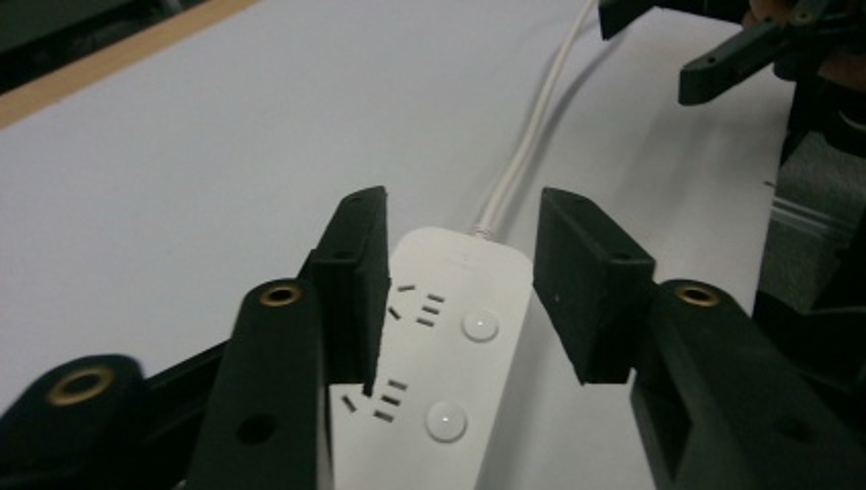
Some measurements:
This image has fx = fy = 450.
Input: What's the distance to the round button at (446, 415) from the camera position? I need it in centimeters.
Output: 16 cm.
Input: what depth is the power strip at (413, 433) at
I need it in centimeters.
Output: 16 cm.
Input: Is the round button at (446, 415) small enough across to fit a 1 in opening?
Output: Yes.
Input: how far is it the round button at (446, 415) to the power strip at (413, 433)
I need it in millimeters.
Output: 14 mm.
